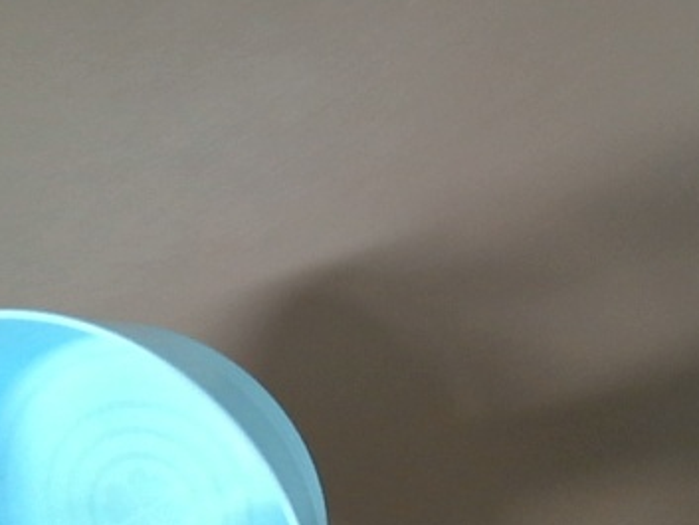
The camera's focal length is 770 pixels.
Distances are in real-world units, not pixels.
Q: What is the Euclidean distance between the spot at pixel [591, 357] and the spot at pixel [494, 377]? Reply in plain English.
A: About 3.3 centimetres, straight-line.
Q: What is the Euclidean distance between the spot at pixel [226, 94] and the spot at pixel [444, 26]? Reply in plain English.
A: About 7.5 centimetres, straight-line.
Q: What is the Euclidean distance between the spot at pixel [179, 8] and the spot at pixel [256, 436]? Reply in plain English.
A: About 17.1 centimetres, straight-line.
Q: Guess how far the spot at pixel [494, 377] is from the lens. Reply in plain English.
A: Maybe 25.7 centimetres.
